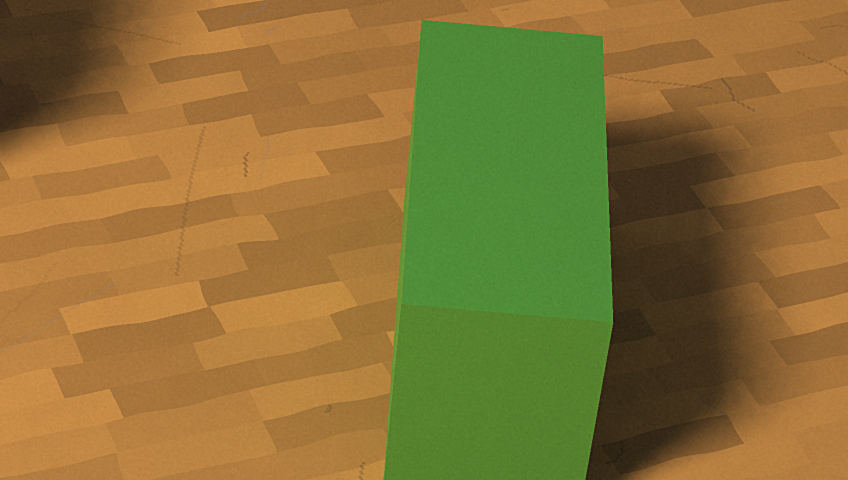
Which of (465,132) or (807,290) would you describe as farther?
(807,290)

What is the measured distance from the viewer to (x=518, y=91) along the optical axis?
51.5 centimetres

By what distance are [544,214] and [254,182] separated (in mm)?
110

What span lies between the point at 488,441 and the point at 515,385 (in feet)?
0.055

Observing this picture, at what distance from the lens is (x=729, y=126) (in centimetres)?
60.3

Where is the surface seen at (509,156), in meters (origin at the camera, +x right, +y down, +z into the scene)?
(0.018, -0.018, 0.496)

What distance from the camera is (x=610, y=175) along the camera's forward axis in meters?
0.582

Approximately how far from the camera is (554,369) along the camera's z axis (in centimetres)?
46.6

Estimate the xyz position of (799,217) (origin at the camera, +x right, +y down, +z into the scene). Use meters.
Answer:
(0.094, -0.006, 0.575)

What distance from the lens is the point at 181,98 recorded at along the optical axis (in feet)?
1.945

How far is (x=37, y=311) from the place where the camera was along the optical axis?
0.525 meters

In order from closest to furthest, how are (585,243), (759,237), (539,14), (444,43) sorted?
(585,243)
(444,43)
(759,237)
(539,14)

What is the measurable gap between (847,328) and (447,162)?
0.114 m

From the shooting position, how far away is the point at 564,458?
1.579ft

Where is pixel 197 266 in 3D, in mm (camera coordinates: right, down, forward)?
(-53, 6, 542)

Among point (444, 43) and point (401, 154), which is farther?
point (401, 154)

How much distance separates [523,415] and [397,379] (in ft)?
0.090

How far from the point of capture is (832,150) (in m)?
0.598

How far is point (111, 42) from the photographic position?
610mm

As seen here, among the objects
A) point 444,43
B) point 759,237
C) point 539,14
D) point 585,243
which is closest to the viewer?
point 585,243

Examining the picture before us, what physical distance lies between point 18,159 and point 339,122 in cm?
8.2

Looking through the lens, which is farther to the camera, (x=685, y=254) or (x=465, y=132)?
(x=685, y=254)
